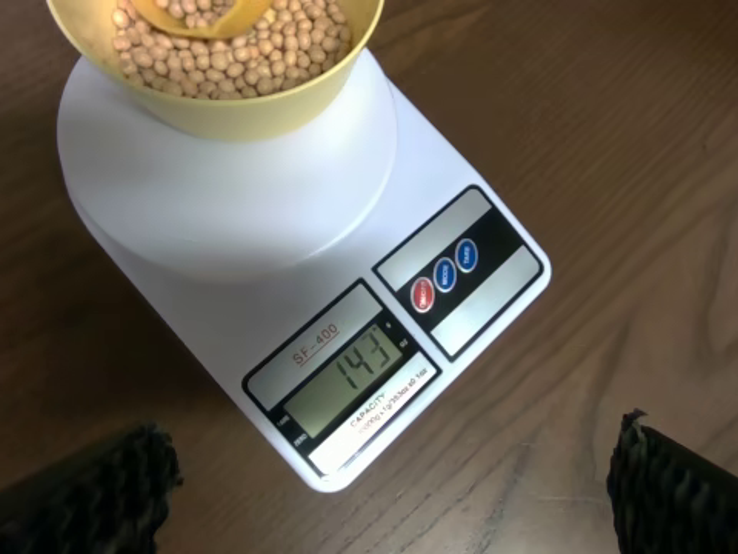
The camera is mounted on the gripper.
What left-right and up-down translation of the end effector aligns it with the pale yellow bowl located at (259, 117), leaving depth alone? In inches, please. Answer in a sentence.
Answer:
Before approaching the pale yellow bowl, the arm must first move 2 in to the left and 2 in up.
Find: distance between gripper tips and the white scale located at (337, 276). In inches, please. Answer in a sentence.
Answer:
The gap from the gripper tips to the white scale is around 5 in.
how far till the fingertips are even with the display
In inches, please. Answer in a sentence.
Answer:
In the pointing direction, the distance still to close between the jaws and the display is 4 in.
Gripper pointing at the display with under 0.89 in of offset from its axis?
Answer:
no
